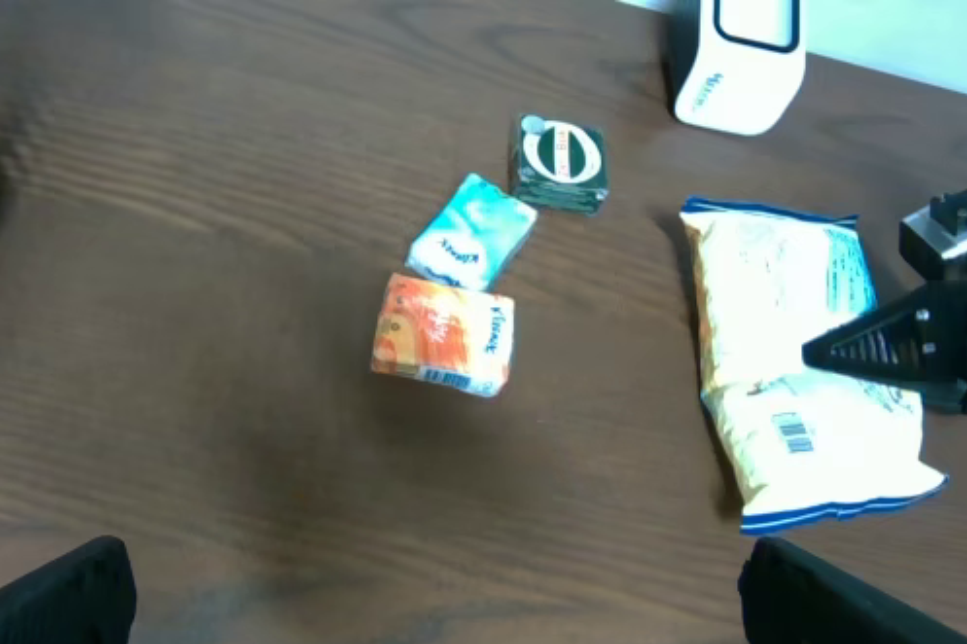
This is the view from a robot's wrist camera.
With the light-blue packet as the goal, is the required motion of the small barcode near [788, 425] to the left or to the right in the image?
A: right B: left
B
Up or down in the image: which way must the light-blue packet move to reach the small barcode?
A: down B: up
A
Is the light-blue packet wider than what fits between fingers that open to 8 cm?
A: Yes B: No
B
